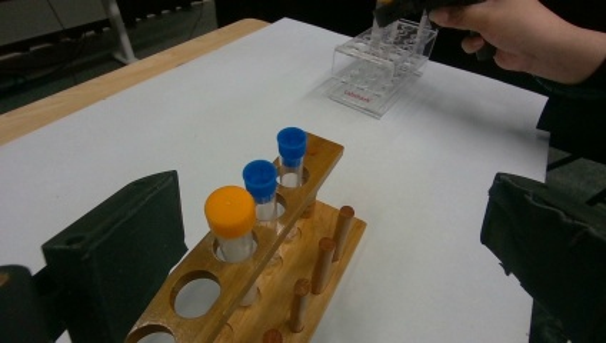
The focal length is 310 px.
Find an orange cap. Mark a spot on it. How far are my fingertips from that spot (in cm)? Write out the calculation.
Where the fingertips would meet: at (329, 192), depth ≈ 11.4 cm
Orange cap: at (230, 202), depth ≈ 13.0 cm
Forward = object depth − fingertip depth = 13.0 − 11.4 = 1.6 cm
Right of the fingertips ≈ -4.0 cm
Down from the fingertips ≈ 0.5 cm
Total distance = √(forward² + right² + down²) = √(1.6² + (-4.0)² + 0.5²) = 4.3 cm
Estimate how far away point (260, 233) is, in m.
0.167
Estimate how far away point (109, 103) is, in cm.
39.2
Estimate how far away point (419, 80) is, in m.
0.481
